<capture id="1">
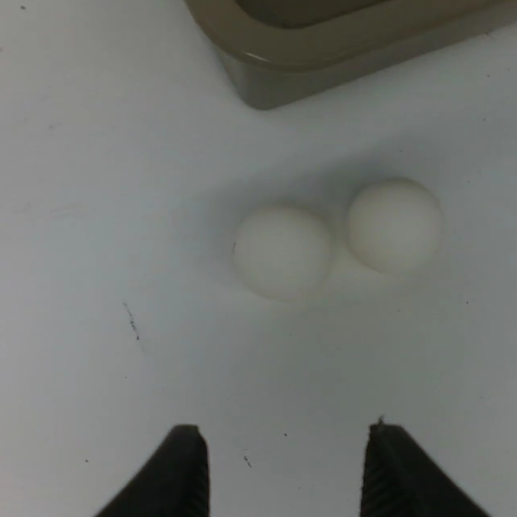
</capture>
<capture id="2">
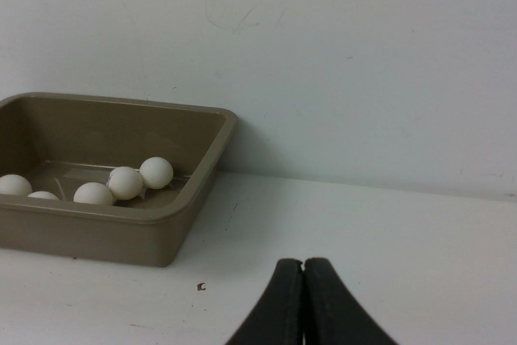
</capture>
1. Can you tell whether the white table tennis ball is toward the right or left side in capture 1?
Right
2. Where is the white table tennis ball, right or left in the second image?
Left
